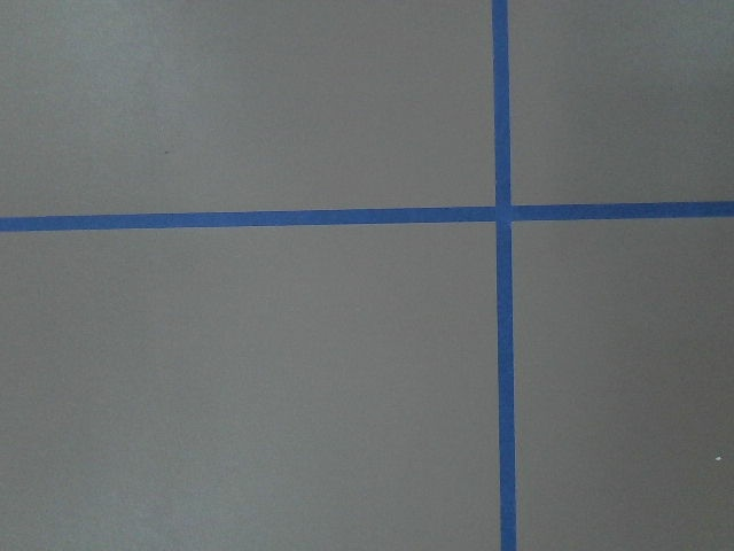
Guess how far the surface at [72, 505] is from the lens. Answer in mm. Format: JSON -> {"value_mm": 361}
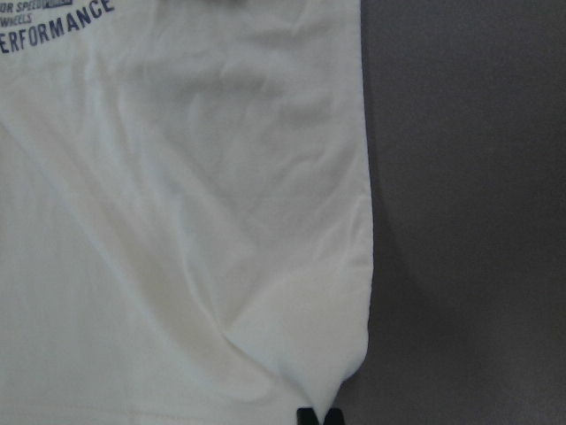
Guess how far the surface at [294, 111] is from the lens. Answer in mm. Format: JSON -> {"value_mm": 195}
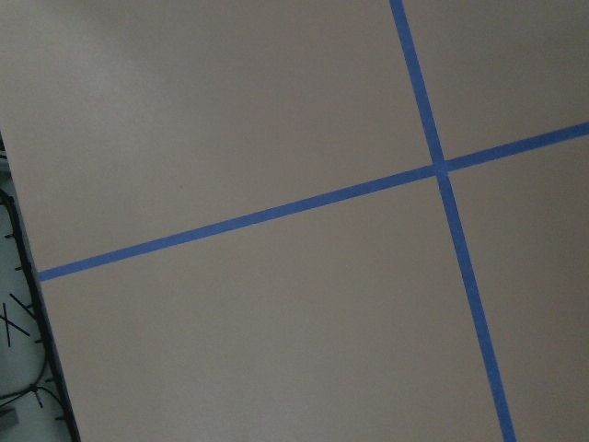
Guess how far the surface at [129, 135] is from the lens. Answer in mm. Format: JSON -> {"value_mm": 391}
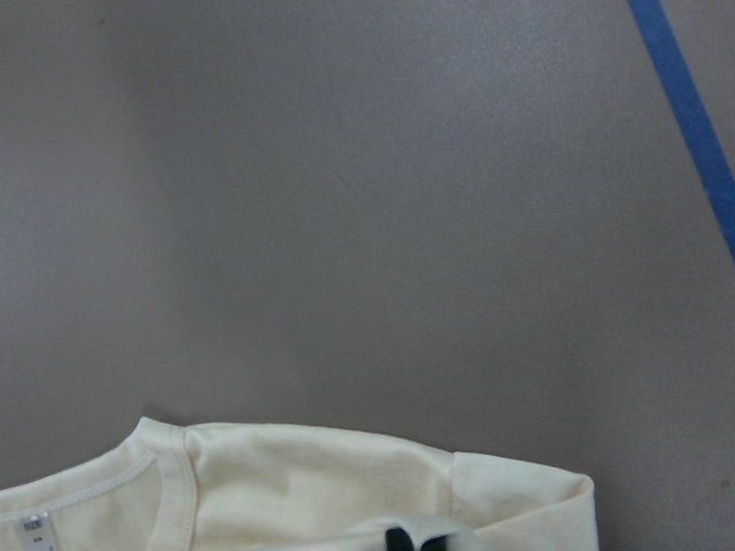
Guess how far the surface at [593, 98] is from the lens. Answer in mm. Format: JSON -> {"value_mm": 199}
